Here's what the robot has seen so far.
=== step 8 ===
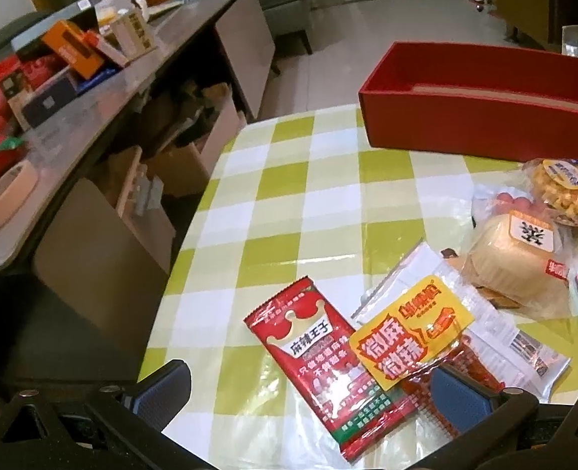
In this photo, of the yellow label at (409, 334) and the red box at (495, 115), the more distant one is the red box.
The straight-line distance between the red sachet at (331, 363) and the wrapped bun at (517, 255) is 5.5 inches.
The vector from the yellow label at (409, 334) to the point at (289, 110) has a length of 38.6 inches.
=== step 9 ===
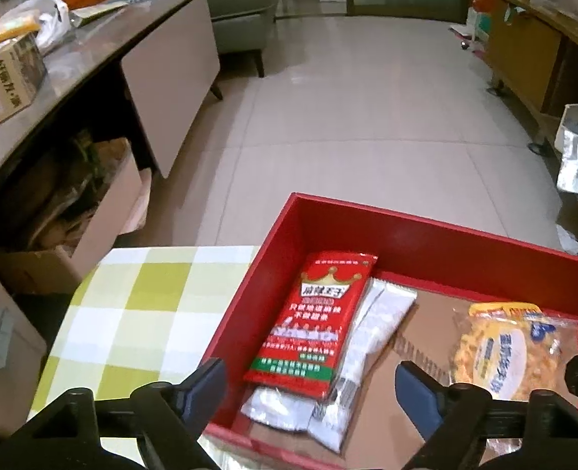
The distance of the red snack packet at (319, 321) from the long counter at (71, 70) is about 20.6 inches.
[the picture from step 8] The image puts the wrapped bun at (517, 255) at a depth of 8.0 inches.
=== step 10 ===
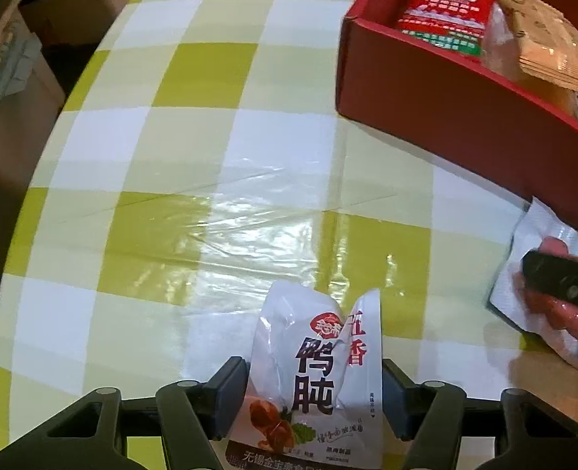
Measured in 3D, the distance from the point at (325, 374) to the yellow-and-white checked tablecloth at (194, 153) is 5.1 inches.
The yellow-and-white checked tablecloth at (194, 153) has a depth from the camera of 7.6 inches.
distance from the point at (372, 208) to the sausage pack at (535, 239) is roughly 3.5 inches
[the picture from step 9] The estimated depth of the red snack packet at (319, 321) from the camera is 9.7 inches.
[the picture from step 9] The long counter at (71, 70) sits 18.2 inches from the camera.
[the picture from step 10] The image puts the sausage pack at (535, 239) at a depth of 6.5 inches.
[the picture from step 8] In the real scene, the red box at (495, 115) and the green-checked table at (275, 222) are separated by 9.2 inches, point to point.
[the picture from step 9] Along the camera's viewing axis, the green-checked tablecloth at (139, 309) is 12.1 inches out.
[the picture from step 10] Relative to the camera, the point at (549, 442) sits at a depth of 2.1 inches.
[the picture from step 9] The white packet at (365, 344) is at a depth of 9.3 inches.
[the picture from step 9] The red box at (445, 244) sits 10.1 inches from the camera.
